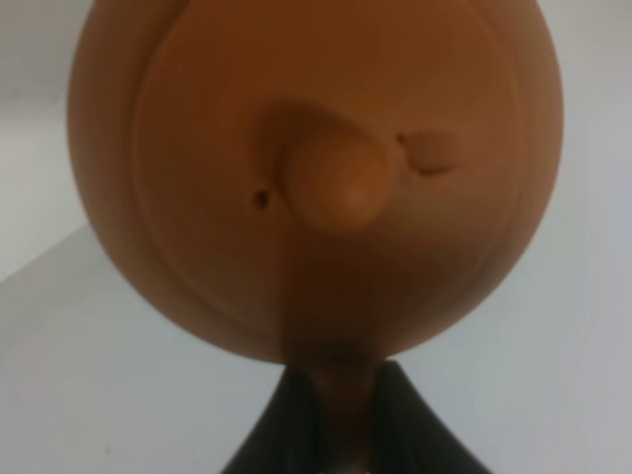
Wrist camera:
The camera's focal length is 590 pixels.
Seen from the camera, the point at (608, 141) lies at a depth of 366 millimetres.
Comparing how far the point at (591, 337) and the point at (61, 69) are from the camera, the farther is the point at (591, 337).
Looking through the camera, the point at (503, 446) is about 393 millimetres away.
